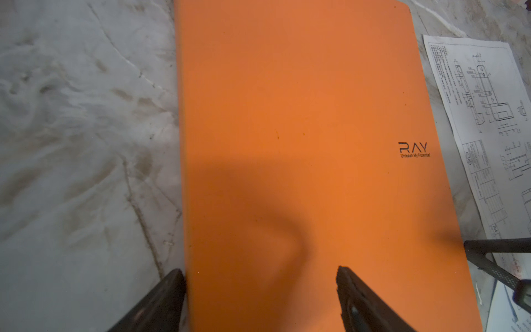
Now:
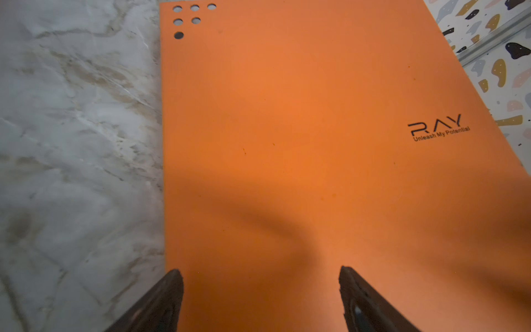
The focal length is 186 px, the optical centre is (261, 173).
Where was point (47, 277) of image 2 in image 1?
[168, 209]
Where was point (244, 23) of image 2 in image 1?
out of view
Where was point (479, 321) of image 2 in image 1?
out of view
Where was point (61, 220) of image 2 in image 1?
[176, 158]
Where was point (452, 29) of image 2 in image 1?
out of view
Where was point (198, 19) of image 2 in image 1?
out of view
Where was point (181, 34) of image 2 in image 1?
out of view
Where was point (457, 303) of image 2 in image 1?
out of view
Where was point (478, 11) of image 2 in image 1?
out of view
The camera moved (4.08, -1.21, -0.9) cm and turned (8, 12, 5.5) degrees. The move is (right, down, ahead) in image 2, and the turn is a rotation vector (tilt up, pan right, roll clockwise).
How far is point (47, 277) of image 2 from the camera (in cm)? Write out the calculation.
Same point in image 1: (168, 209)
Lens distortion: small, but non-square pixels can throw off triangulation
Depth by eye ≈ 9.4 cm
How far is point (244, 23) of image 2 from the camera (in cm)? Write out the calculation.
Same point in image 1: out of view, so can't triangulate
Depth by eye ≈ 15.8 cm
